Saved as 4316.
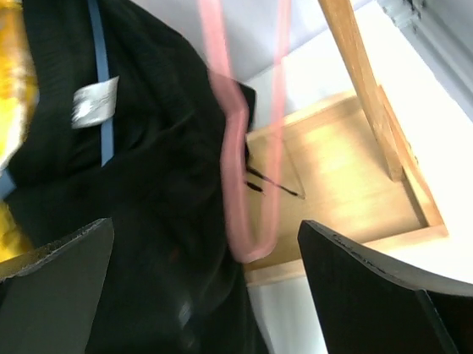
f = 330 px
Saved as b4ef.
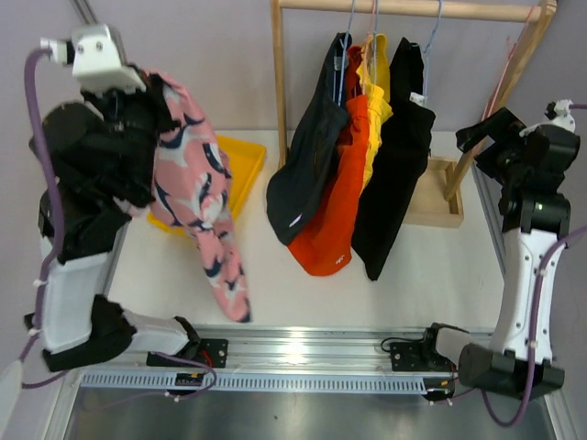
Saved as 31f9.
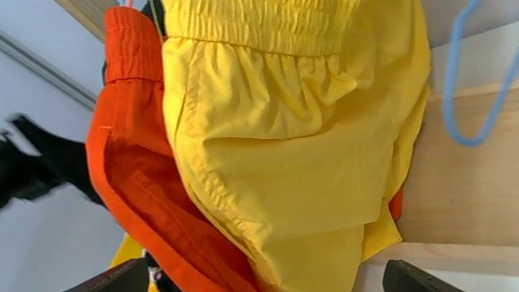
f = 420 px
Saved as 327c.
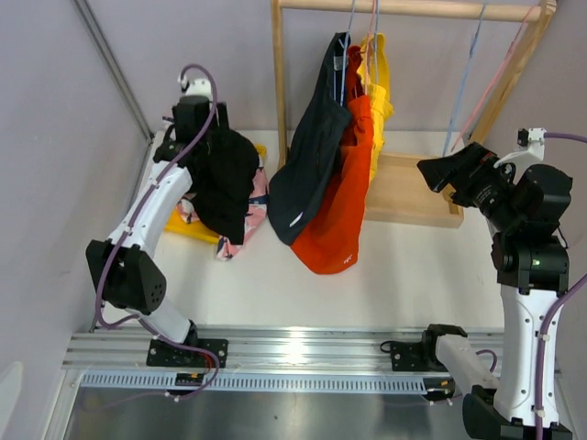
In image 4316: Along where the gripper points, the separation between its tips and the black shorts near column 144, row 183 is 2.8 inches.
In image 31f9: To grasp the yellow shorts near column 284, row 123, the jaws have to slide right.
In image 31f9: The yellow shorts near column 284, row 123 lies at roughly 11.6 inches from the camera.
